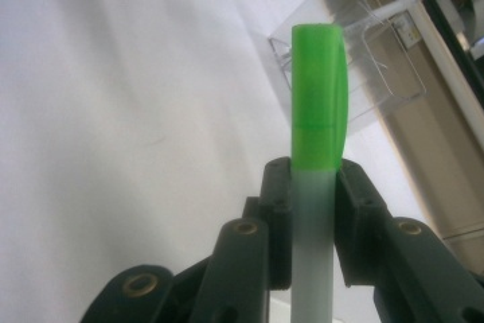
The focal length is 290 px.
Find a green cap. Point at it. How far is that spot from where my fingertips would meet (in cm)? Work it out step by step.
Where the fingertips would meet: pixel (307, 178), depth ≈ 11.2 cm
Green cap: pixel (319, 57), depth ≈ 8.0 cm
Forward = object depth - fingertip depth = 8.0 - 11.2 = -3.2 cm
Right of the fingertips ≈ 0.1 cm
Down from the fingertips ≈ -3.5 cm
Total distance = sqrt(forward^2 + right^2 + down^2) = sqrt((-3.2)^2 + 0.1^2 + (-3.5)^2) = 4.7 cm
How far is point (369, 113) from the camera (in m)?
0.26
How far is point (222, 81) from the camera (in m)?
0.23
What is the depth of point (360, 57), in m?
0.24
